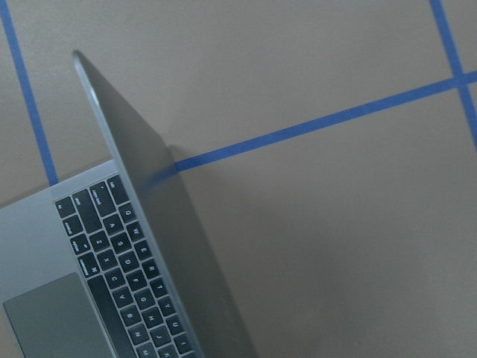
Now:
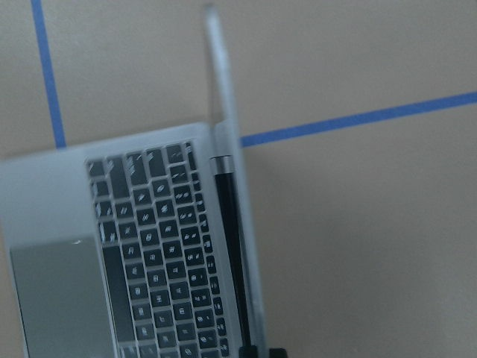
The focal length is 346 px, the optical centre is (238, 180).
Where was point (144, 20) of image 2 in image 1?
[117, 46]
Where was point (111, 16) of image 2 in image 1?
[85, 45]
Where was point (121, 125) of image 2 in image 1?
[106, 148]
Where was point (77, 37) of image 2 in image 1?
[55, 69]
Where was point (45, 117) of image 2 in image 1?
[32, 148]
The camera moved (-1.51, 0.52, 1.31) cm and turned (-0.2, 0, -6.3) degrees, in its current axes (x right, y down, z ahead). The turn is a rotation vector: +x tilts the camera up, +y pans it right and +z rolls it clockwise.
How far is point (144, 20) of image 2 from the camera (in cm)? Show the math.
Match in image 1: (117, 46)
Lens distortion: small
With the camera's turn undone = (117, 46) rotated by (0.2, 0, 6.3) degrees = (132, 32)
Disparity in x = 132 - 144 = -12 px
Pixels from centre = 132 - 238 = -106 px
Depth = (focal length * move right - pixels from centre * move ahead) / disparity = (346 * (-1.51) - (-106) * 1.31) / (-12) = (-522.46 - (-138.86)) / (-12) = -383.6 / (-12) = 32.0 cm
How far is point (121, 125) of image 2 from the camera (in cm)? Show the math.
Match in image 1: (106, 148)
Lens distortion: small
With the camera's turn undone = (106, 148) rotated by (0.2, 0, 6.3) degrees = (110, 132)
Disparity in x = 110 - 121 = -11 px
Pixels from centre = 110 - 238 = -128 px
Depth = (focal length * move right - pixels from centre * move ahead) / disparity = (346 * (-1.51) - (-128) * 1.31) / (-11) = (-522.46 - (-167.68)) / (-11) = -354.78 / (-11) = 32.3 cm
